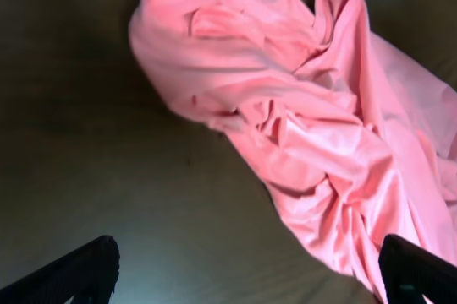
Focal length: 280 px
- What's the left-right separation from the fingertips to the pink fabric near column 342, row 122?
- 10.0 centimeters right.
- Tell me the distance from the camera to the pink fabric.
- Depth: 28.0 centimeters.
